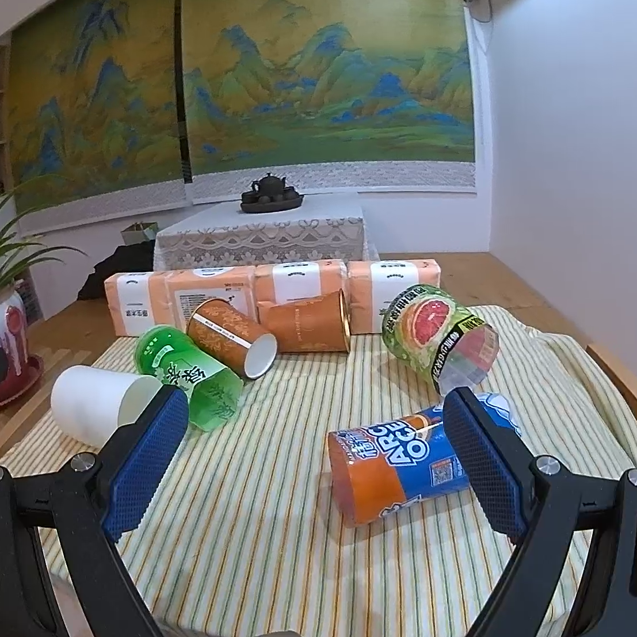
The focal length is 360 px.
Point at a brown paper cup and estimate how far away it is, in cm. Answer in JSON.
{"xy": [227, 335], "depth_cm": 35.0}
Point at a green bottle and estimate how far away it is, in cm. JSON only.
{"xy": [167, 353], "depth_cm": 30.6}
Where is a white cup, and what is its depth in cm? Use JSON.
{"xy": [90, 400], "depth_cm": 22.6}
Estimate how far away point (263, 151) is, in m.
1.648
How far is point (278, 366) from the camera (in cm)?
38.5
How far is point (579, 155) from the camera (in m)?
0.827
